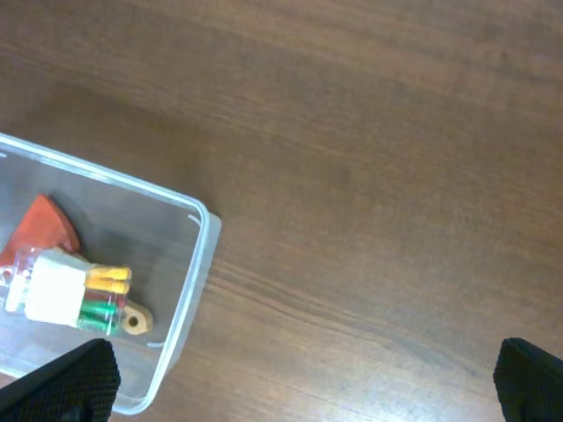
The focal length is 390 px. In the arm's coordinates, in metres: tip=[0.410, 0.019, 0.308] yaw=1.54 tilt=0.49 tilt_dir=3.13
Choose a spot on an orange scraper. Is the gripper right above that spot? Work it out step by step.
Orange scraper: at (45, 230)
Where the gripper would land: (304, 266)
Error right in the picture ≈ -0.276 m
Error up in the picture ≈ 0.035 m
Picture right, in the arm's axes = (cos(yaw), sin(yaw)) = (cos(1.54), sin(1.54)) = (0.031, 1.000)
Picture up, in the arm's axes = (-sin(yaw), cos(yaw)) = (-1.000, 0.031)
Move = error right × picture right + error up × picture up = -0.276 × (0.031, 1.000) + 0.035 × (-1.000, 0.031) = (-0.044, -0.275) m
New position = tip + move = (0.410, 0.019) + (-0.044, -0.275) = (0.366, -0.256) m
Length of the move = √((-0.044)² + (-0.275)²) = 0.278 m
Lined up (within 0.02 m)? 0.278 ≥ 0.02, so no
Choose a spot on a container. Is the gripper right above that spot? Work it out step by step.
Container: at (147, 228)
Where the gripper would land: (304, 266)
Error right in the picture ≈ -0.169 m
Error up in the picture ≈ 0.039 m
Picture right, in the arm's axes = (cos(yaw), sin(yaw)) = (cos(1.54), sin(1.54)) = (0.031, 1.000)
Picture up, in the arm's axes = (-sin(yaw), cos(yaw)) = (-1.000, 0.031)
Move = error right × picture right + error up × picture up = -0.169 × (0.031, 1.000) + 0.039 × (-1.000, 0.031) = (-0.044, -0.168) m
New position = tip + move = (0.410, 0.019) + (-0.044, -0.168) = (0.366, -0.149) m
Length of the move = √((-0.044)² + (-0.168)²) = 0.174 m
Lined up (within 0.02 m)? 0.174 ≥ 0.02, so no
